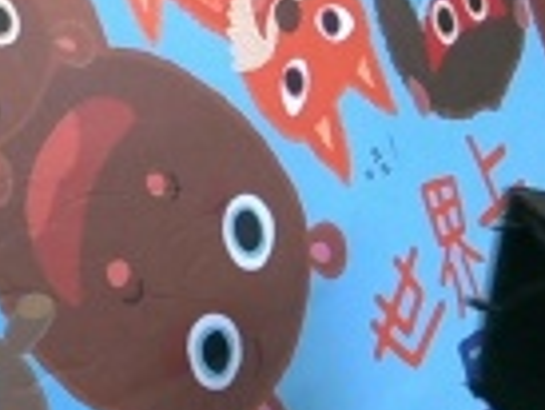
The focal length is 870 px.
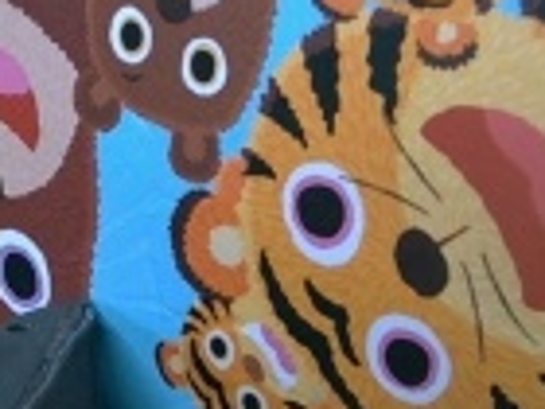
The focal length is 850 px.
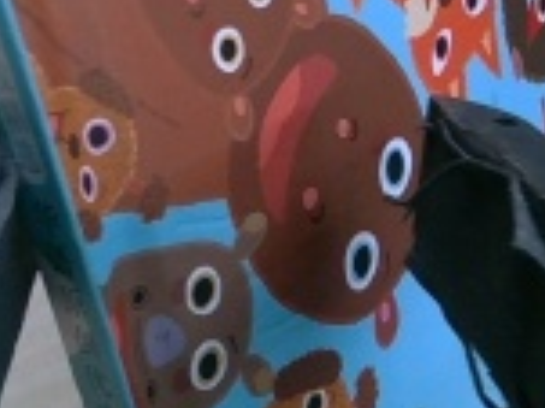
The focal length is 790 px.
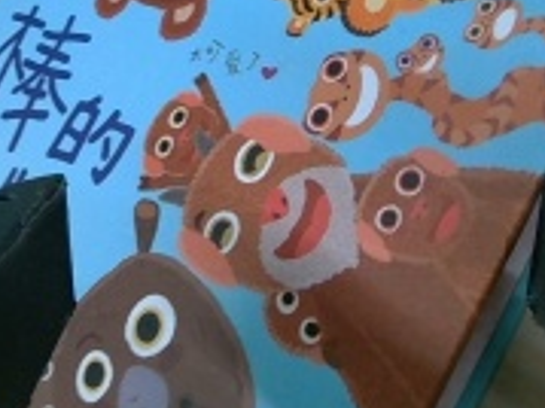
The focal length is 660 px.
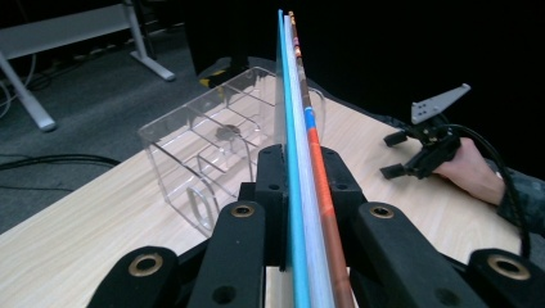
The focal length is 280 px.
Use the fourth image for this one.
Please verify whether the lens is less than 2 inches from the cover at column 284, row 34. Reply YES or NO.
NO
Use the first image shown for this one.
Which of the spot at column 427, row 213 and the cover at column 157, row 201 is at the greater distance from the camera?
It's the spot at column 427, row 213.
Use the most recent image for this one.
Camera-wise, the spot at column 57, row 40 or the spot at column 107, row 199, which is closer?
The spot at column 107, row 199 sits closer.
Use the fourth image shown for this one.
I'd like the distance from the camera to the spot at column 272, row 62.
5.9 inches, roughly.
